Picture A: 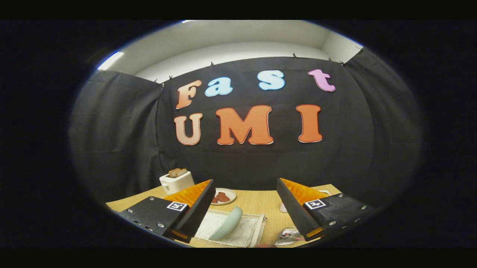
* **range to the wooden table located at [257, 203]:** 55.8cm
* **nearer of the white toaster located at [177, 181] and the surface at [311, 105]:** the white toaster located at [177, 181]
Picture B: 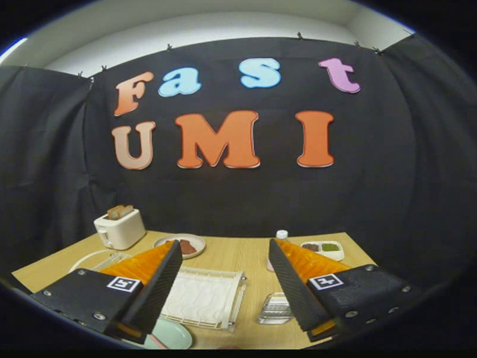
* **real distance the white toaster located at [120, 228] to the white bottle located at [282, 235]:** 56.4cm
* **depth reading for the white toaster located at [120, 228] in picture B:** 60.3cm
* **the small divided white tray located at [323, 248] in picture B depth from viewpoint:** 63.3cm
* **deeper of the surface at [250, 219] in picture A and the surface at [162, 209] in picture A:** the surface at [250, 219] in picture A
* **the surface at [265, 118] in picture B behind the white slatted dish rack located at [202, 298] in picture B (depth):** 37.5cm
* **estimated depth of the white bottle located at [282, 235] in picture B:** 48.8cm
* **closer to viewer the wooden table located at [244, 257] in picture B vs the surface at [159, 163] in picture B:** the wooden table located at [244, 257] in picture B
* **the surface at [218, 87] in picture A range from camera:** 85.8cm
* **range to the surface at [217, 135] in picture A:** 85.1cm
